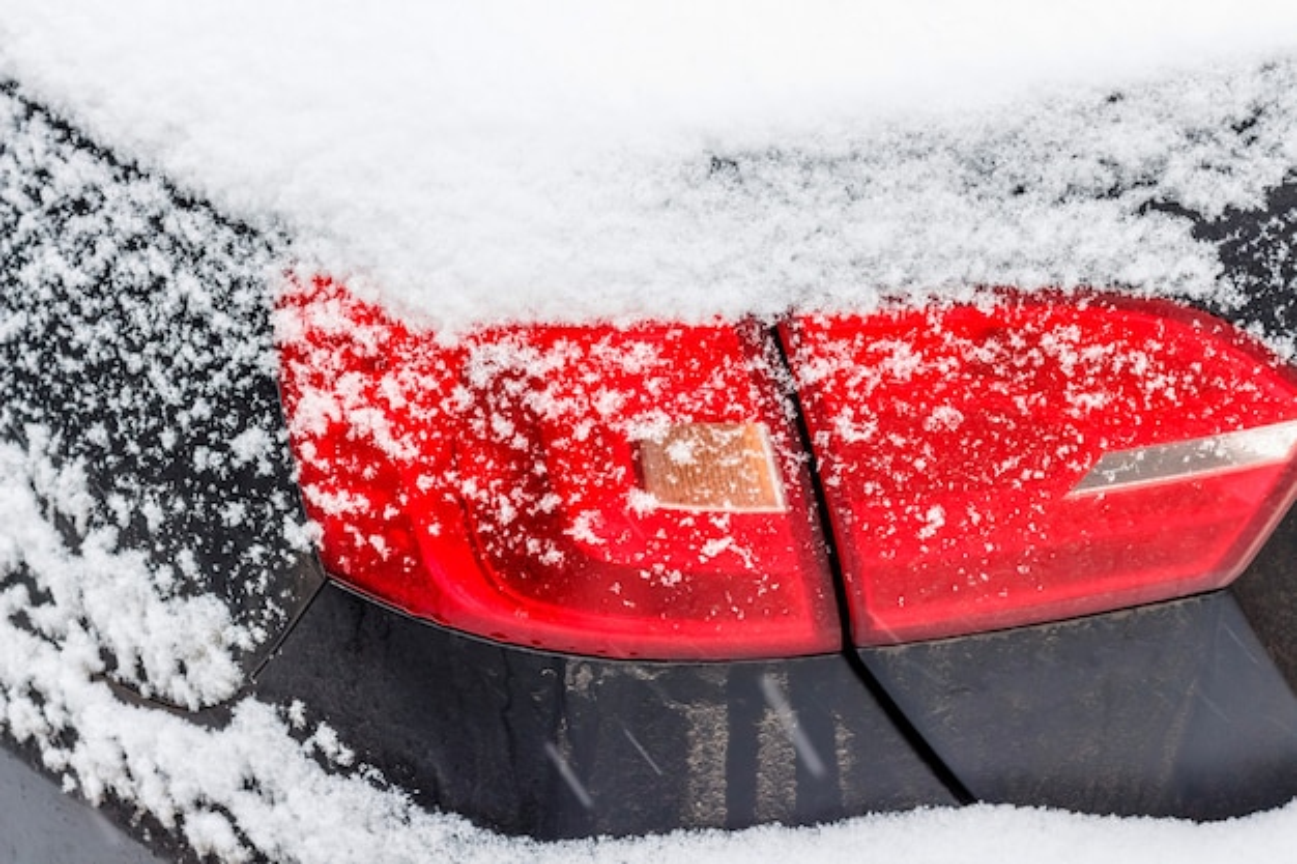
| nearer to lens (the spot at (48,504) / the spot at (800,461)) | the spot at (800,461) |
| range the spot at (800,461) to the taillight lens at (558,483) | 0.12 m |
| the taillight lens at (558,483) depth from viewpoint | 1.02 m |
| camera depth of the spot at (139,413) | 1.10 m |
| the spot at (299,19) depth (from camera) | 1.08 m |
